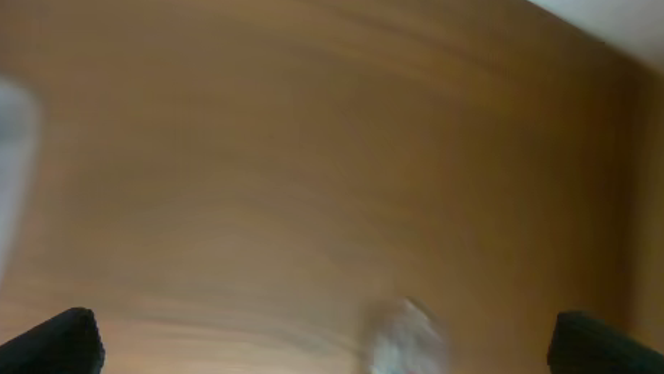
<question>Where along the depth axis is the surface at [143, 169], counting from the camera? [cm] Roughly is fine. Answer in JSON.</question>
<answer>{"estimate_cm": 37}</answer>
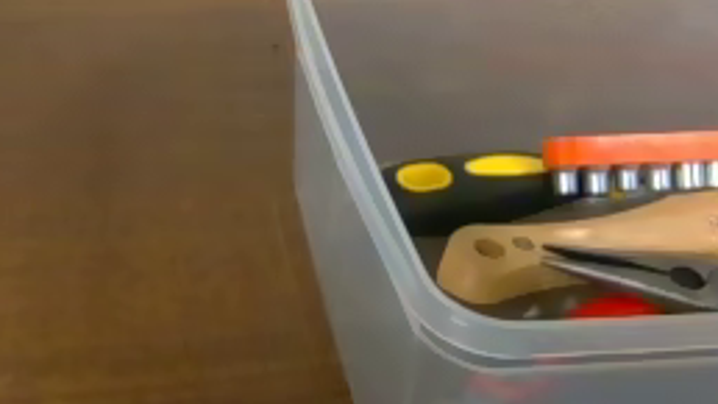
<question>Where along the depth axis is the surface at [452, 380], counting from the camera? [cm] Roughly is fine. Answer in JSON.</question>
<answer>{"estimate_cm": 21}</answer>
